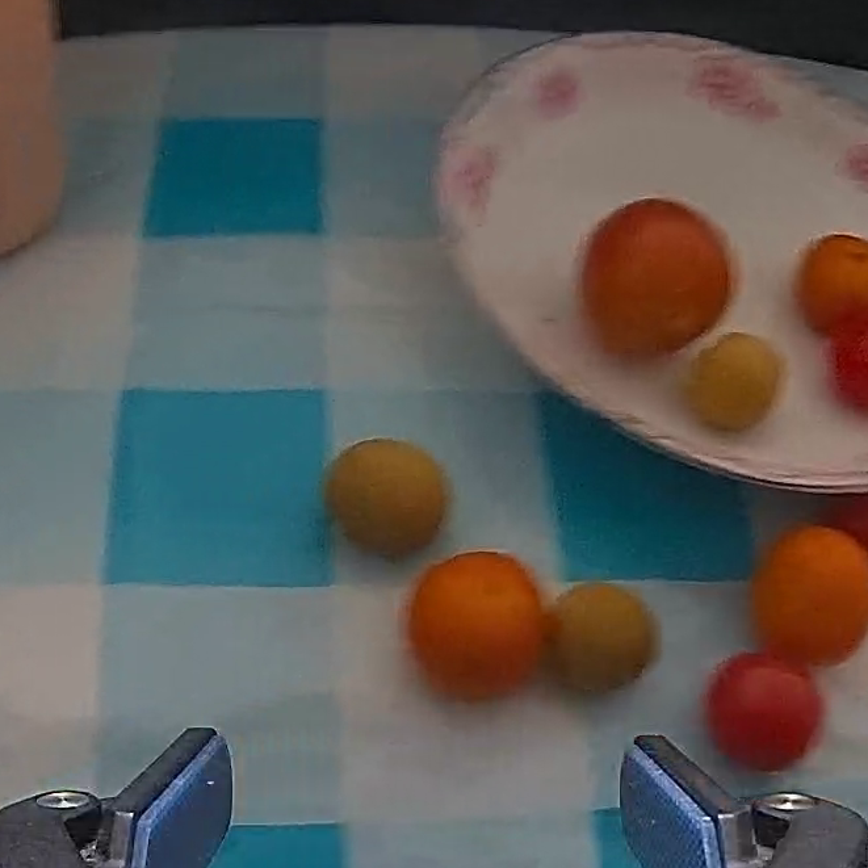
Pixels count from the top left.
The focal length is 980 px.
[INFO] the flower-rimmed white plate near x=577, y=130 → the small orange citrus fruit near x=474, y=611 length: 0.181 metres
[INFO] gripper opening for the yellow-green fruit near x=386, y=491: 0.029 metres
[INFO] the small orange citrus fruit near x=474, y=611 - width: 0.031 metres
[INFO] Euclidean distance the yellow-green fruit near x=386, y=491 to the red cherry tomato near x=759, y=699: 0.099 metres
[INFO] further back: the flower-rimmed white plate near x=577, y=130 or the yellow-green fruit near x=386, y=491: the flower-rimmed white plate
